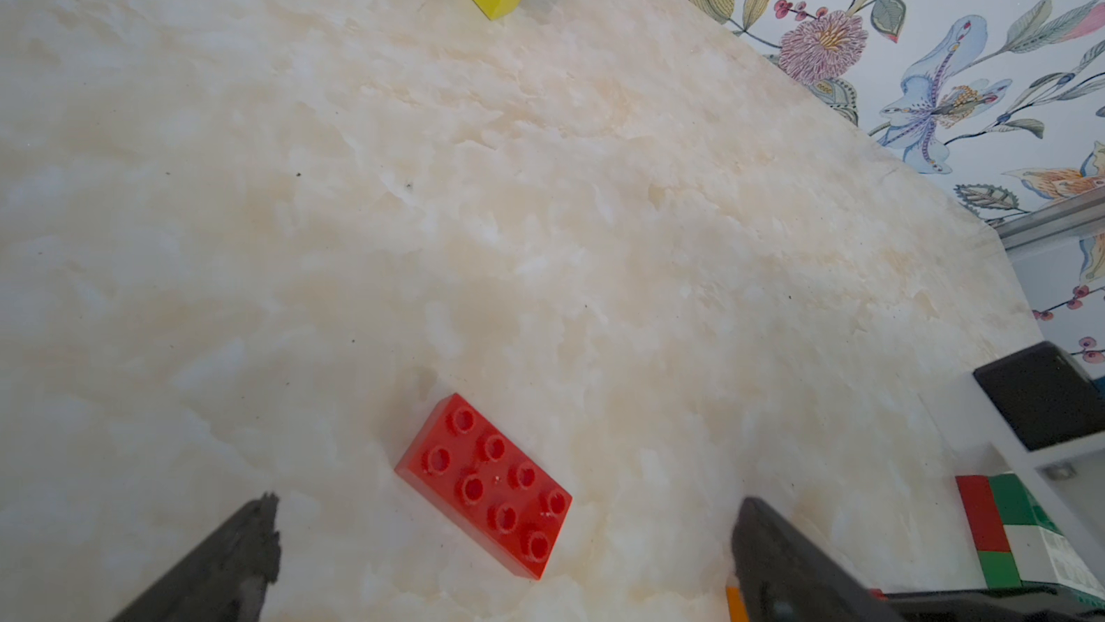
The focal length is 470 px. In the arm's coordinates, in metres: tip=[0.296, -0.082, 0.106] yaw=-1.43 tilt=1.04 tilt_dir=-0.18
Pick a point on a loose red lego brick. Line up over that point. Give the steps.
Loose red lego brick: at (486, 485)
Where the gripper would land: (383, 528)
Offset right in the picture ≈ 0.032 m
Offset up in the picture ≈ 0.013 m
Picture right, in the arm's axes = (cos(yaw), sin(yaw)) = (cos(-1.43), sin(-1.43)) = (0.140, -0.990)
Picture up, in the arm's axes = (-sin(yaw), cos(yaw)) = (0.990, 0.140)
Move = offset right × picture right + offset up × picture up = 0.032 × (0.140, -0.990) + 0.013 × (0.990, 0.140) = (0.017, -0.030) m
Goal = tip + move = (0.296, -0.082) + (0.017, -0.030) = (0.313, -0.112) m
Distance to move = √(0.017² + (-0.030)²) = 0.034 m
Lined up before moving (within 0.02 m)? 0.034 ≥ 0.02, so no
